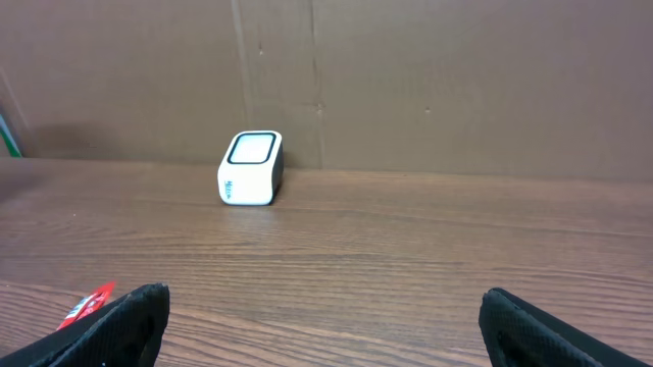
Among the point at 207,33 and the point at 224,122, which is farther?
the point at 224,122

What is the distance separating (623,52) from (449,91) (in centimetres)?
23.6

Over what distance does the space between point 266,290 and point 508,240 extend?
306mm

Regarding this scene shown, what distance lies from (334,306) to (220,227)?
226 mm

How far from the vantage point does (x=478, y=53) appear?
512 mm

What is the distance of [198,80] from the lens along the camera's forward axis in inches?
25.35

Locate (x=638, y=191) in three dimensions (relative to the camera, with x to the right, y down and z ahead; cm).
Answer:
(49.3, 1.4, 51.4)

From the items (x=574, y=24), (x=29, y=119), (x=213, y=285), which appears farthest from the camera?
(x=29, y=119)

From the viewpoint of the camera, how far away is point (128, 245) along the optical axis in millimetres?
454

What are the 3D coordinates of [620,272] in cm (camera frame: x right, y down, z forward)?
(32.2, 9.8, 35.6)

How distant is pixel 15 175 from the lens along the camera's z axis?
0.723 metres

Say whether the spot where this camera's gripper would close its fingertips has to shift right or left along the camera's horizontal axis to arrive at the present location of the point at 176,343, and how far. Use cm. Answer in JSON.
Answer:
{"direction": "left", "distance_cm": 13.7}

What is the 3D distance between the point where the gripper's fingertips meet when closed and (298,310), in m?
0.258

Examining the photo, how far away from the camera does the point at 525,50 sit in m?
0.495

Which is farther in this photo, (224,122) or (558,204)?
(224,122)

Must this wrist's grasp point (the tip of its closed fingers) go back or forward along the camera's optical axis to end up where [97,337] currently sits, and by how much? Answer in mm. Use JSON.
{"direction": "back", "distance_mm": 27}

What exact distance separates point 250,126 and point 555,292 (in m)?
0.550

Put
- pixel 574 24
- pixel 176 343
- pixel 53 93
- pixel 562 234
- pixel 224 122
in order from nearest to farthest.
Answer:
pixel 176 343 → pixel 562 234 → pixel 574 24 → pixel 224 122 → pixel 53 93

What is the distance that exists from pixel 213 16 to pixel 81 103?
1.308ft

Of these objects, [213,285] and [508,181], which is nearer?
[213,285]

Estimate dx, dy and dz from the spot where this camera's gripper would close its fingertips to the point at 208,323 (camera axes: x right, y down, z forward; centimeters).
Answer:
(-11.3, 10.4, 22.8)

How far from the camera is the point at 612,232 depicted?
420mm

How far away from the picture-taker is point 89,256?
43.5 cm

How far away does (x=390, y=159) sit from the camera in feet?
2.038

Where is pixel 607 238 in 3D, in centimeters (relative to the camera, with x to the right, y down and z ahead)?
(35.7, 7.0, 41.2)

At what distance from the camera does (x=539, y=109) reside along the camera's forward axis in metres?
0.526

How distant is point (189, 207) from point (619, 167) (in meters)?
0.708
